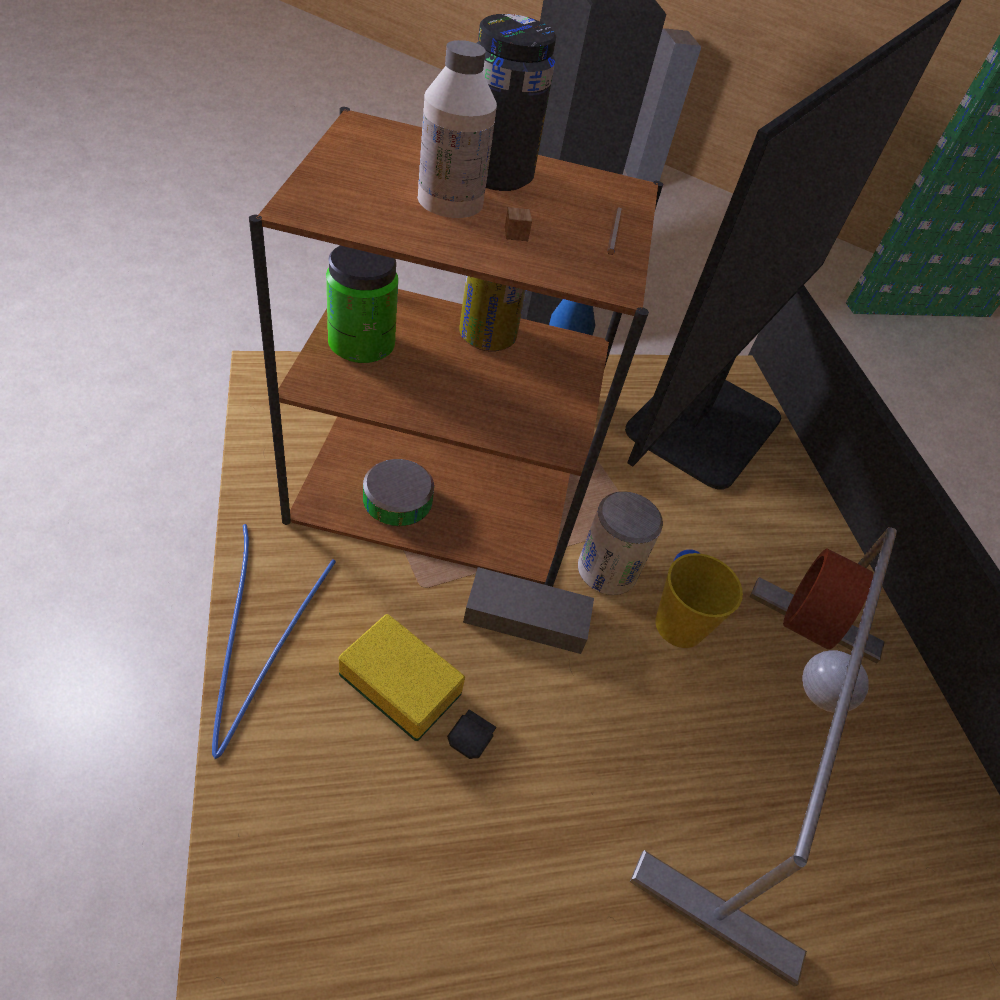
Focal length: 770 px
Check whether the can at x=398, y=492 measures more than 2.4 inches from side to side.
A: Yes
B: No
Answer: A
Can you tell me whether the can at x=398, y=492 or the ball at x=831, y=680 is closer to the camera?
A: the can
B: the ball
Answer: B
